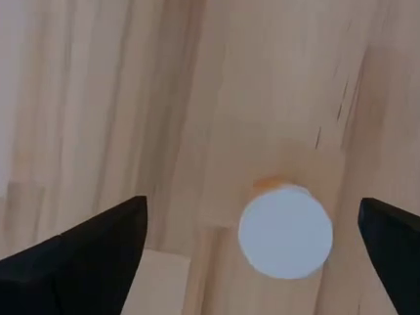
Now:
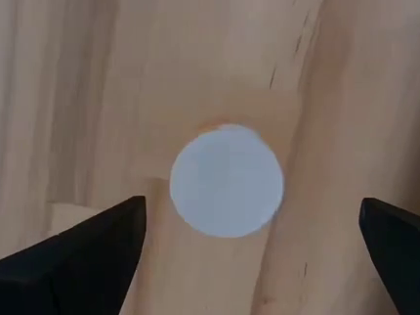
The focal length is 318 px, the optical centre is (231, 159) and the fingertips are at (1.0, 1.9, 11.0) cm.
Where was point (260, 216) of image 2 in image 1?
[314, 259]
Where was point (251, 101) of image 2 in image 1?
[300, 158]
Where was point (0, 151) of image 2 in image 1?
[96, 200]
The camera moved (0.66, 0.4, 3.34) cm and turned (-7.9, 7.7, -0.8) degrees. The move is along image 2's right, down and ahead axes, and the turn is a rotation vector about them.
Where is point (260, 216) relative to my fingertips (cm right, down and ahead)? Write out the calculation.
Same point in image 1: (314, 259)
Lens distortion: small
Without the rotation = (314, 259) rotated by (7.9, -7.7, 0.8) degrees = (267, 211)
Disparity in x = 267 - 260 = 7 px, too small to triangulate
Estimated depth ~ 12.5 cm
Right of the camera = (x - centre x) * depth / focal length = (260 - 231) * 12.5 / 318 = 1.1 cm
Down from the camera = (y - centre y) * depth / focal length = (216 - 159) * 12.5 / 318 = 2.2 cm
Offset = (right, down, depth) - fingertips = (1.1, 2.2, 12.5) - (1.0, 1.9, 11.0) = (0.1, 0.3, 1.5) cm
Would closing now pinch that exact spot? maybe
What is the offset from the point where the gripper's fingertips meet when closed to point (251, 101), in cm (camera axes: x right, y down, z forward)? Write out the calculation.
Same point in image 1: (300, 158)
Lens distortion: small
Without the rotation = (300, 158) rotated by (7.9, -7.7, 0.8) degrees = (257, 115)
Disparity in y = 115 - 101 = 14 px
Pixels from centre = 115 - 159 = -44 px
Depth = (focal length * move down - pixels from centre * move ahead) / disparity = (318 * 0.4 - (-44) * 3.34) / 14 = (127.2 - (-146.96)) / 14 = 274.16 / 14 = 19.6 cm
Right of the camera = (x - centre x) * depth / focal length = (251 - 231) * 19.6 / 318 = 1.2 cm
Down from the camera = (y - centre y) * depth / focal length = (101 - 159) * 19.6 / 318 = -3.6 cm
Offset = (right, down, depth) - fingertips = (1.2, -3.6, 19.6) - (1.0, 1.9, 11.0) = (0.2, -5.5, 8.6) cm
Would closing now pinch that exact spot? no
